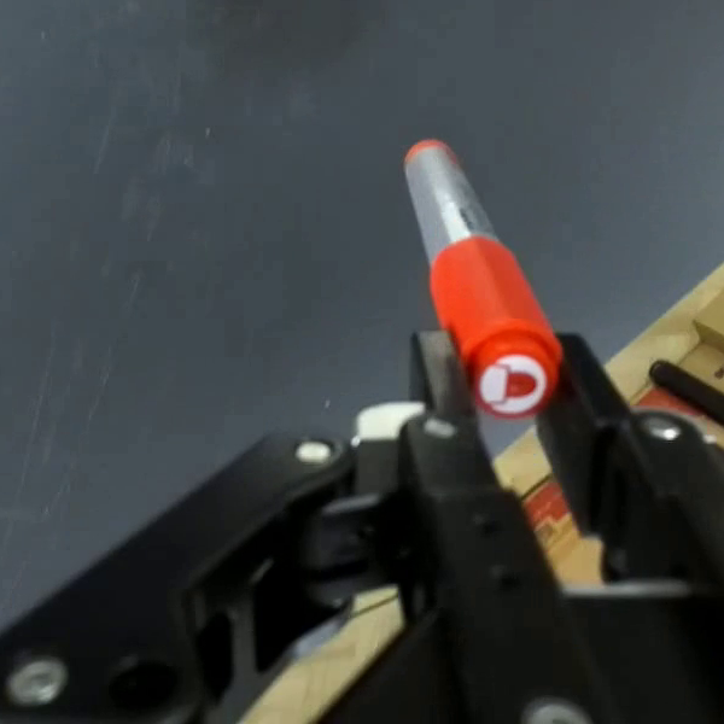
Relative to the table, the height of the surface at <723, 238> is 0.0 cm.
